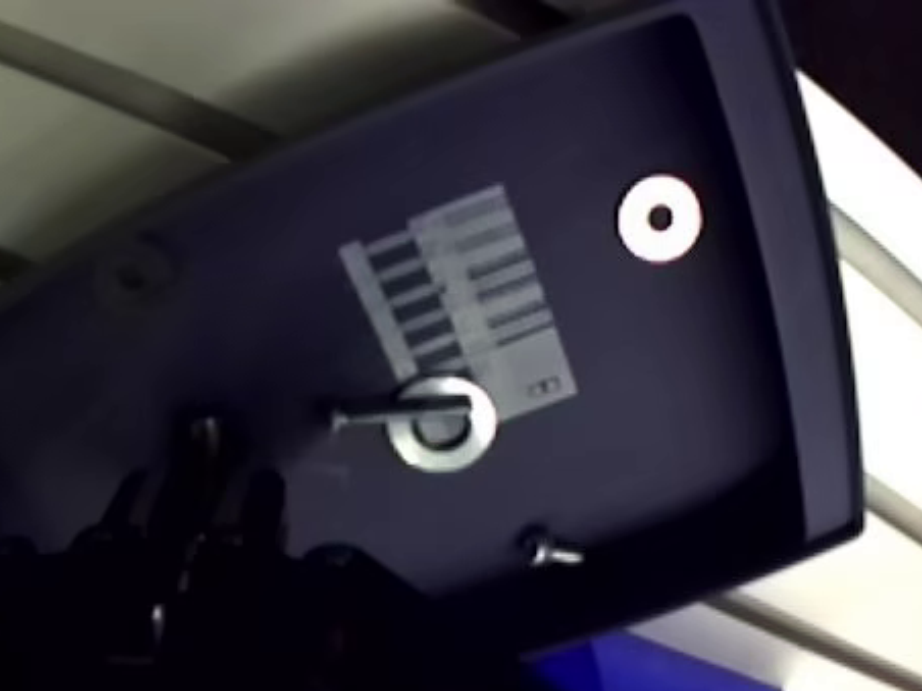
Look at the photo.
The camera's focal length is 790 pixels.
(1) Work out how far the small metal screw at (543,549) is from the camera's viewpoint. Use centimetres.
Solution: 18.2 centimeters
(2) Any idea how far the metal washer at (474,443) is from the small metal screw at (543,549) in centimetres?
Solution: 3.4 centimeters
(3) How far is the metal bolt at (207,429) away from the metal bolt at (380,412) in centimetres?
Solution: 3.9 centimeters
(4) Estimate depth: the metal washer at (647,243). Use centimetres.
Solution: 15.1 centimeters
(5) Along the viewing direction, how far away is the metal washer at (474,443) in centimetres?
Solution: 17.3 centimeters
